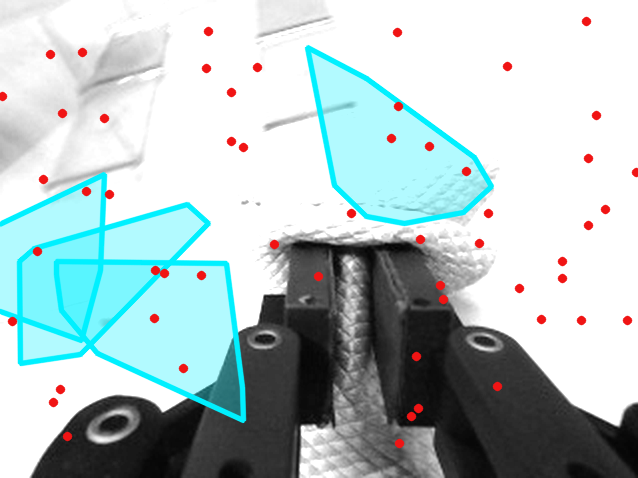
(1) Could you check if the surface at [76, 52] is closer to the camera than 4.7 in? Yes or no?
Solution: no
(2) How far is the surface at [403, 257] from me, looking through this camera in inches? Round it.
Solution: The depth is 3 in.
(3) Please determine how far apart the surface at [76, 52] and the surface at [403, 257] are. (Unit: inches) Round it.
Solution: It comes to 12 in.
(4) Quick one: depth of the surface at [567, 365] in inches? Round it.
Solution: 4 in.
